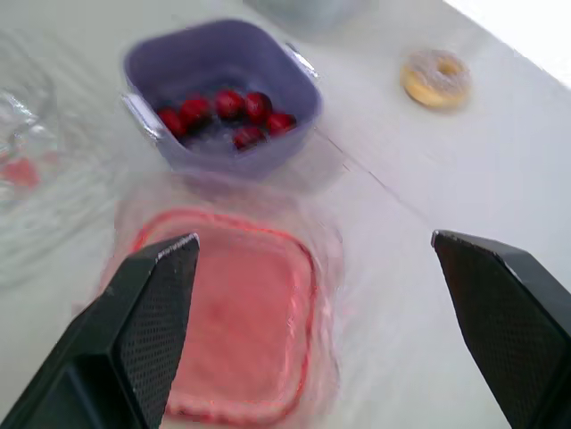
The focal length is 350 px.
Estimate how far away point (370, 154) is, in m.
0.382
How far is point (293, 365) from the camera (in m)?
0.255
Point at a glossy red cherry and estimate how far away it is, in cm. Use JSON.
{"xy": [259, 103], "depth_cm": 34.1}
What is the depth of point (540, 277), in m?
0.067
